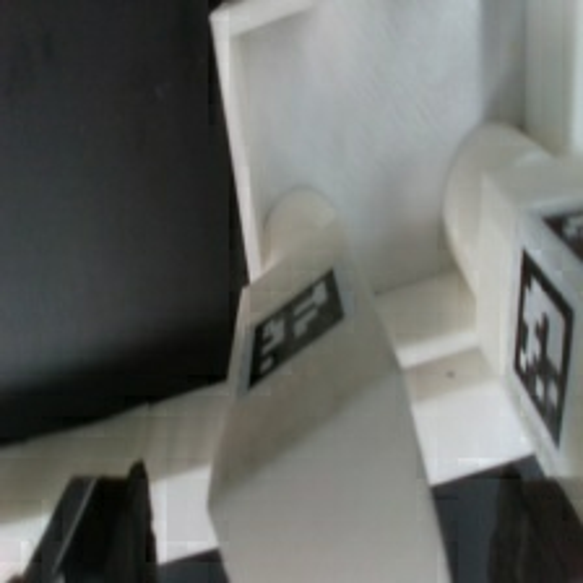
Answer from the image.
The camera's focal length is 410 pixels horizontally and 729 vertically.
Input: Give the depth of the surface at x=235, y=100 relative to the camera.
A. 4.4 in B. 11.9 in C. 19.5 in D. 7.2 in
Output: A.
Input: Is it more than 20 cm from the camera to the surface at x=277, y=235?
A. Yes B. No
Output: B.
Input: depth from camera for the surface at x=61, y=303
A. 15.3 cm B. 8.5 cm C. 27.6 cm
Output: A.
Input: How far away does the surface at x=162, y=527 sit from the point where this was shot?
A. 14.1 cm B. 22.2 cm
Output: A.
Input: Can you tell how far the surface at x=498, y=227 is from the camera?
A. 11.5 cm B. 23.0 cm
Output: A.
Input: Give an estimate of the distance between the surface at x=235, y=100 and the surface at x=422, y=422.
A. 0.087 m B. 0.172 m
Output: A.
